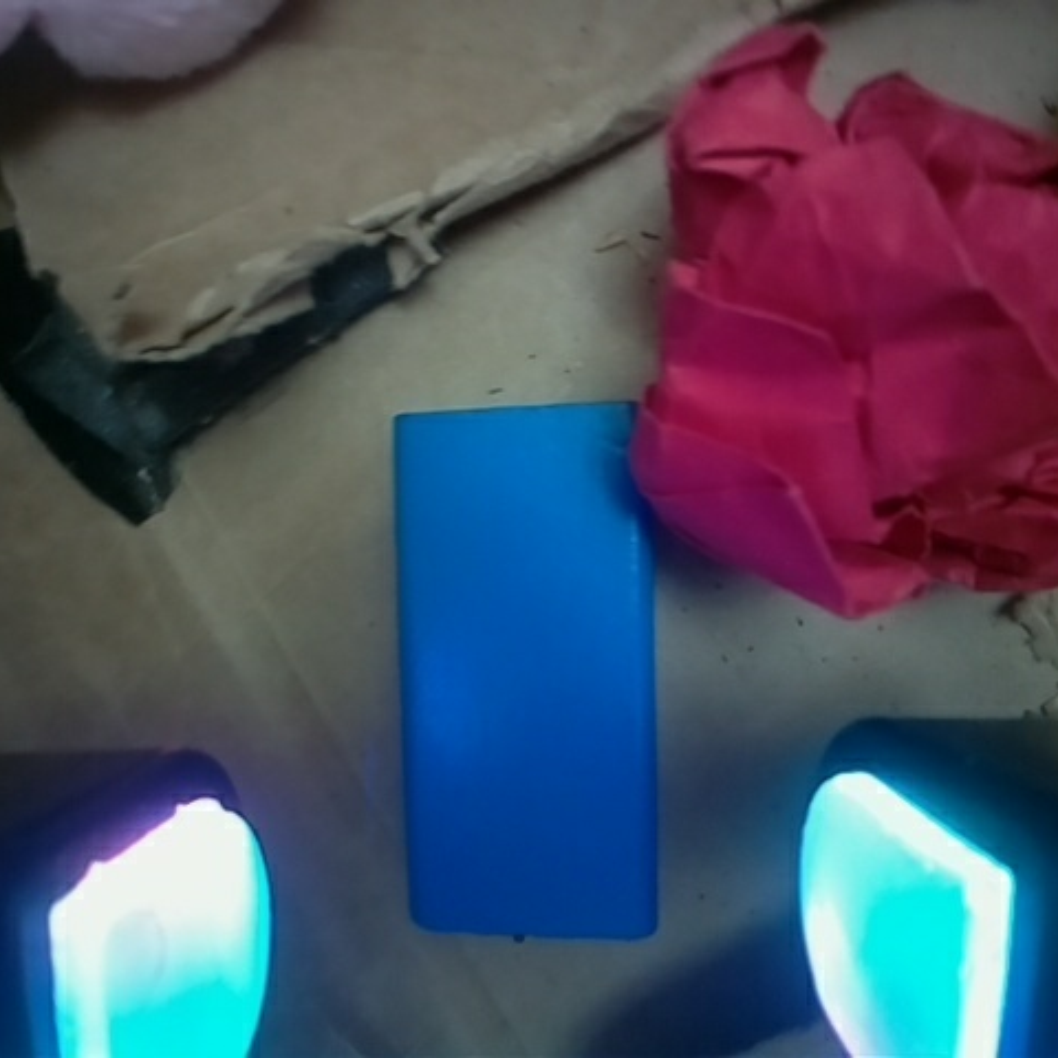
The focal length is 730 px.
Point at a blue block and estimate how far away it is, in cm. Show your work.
Position in the image: (521, 519)
Opposite edges: (520, 408), (534, 935)
Size in the image = sqrt((534 - 520)^2 + (935 - 408)^2) = 527 px
Actual size ≈ 6.3 cm
Distance from the camera = focal length * actual size / size in the image = 730 * 6.3 / 527 = 8.7 cm
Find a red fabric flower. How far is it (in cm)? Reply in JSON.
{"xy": [836, 457], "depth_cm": 5.8}
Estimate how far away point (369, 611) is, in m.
0.105
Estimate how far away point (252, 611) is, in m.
0.107
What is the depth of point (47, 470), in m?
0.101
